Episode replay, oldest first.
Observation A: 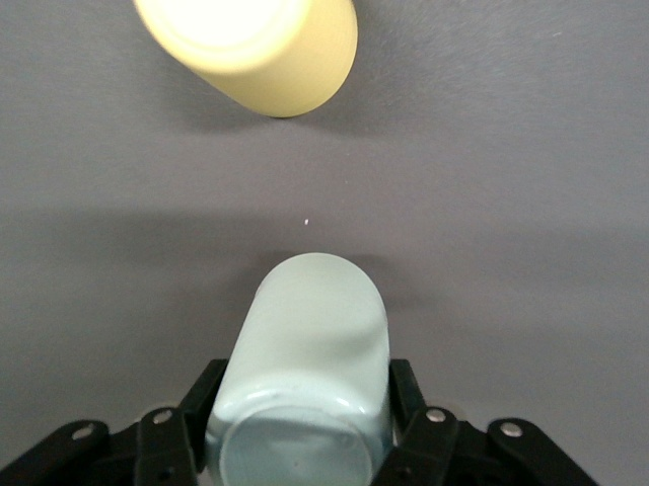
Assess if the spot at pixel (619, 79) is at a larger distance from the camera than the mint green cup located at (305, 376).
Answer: Yes.
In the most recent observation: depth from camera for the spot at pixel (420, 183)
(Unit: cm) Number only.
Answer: 20.7
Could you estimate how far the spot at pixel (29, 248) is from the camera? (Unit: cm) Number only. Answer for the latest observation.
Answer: 21.8
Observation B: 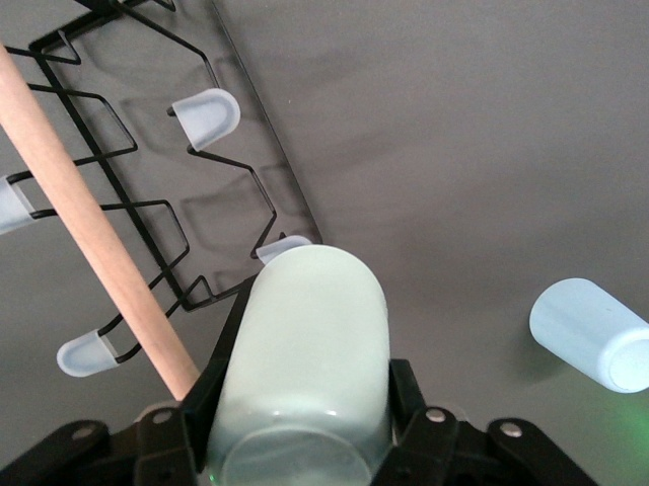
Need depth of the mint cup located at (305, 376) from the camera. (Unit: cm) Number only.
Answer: 11.8
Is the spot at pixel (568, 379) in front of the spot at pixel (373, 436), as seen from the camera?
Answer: No.
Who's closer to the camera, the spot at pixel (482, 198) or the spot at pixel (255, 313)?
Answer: spot at pixel (255, 313)
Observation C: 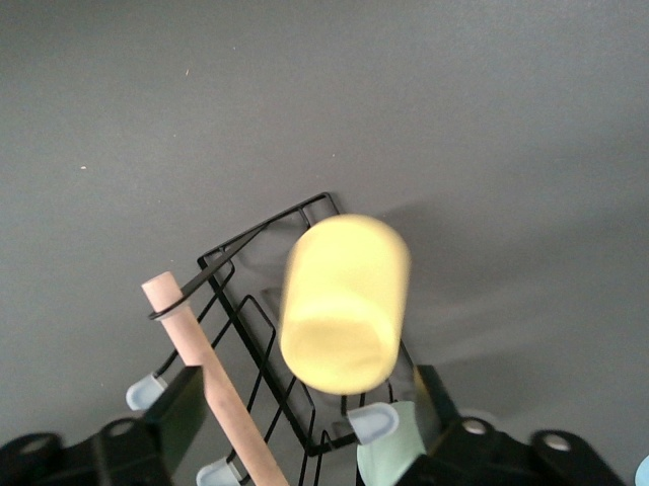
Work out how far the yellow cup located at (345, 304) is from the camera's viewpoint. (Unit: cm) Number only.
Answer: 17.6
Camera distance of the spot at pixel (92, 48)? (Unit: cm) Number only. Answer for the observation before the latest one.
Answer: 28.3
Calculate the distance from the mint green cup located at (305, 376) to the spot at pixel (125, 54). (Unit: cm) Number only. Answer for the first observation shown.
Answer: 18.1
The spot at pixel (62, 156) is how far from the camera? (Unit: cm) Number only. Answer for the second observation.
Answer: 13.7
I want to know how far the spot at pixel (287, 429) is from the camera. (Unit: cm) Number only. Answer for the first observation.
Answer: 10.8
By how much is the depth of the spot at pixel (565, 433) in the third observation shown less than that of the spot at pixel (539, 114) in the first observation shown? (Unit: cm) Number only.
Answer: 9.8
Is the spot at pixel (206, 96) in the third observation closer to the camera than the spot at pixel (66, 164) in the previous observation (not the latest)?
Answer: No.
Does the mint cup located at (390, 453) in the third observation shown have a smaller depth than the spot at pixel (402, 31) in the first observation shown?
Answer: No.
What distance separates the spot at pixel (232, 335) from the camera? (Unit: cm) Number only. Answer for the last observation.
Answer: 37.1
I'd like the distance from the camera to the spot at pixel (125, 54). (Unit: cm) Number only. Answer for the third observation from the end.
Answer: 19.2
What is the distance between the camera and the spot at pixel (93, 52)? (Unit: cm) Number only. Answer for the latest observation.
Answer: 32.0
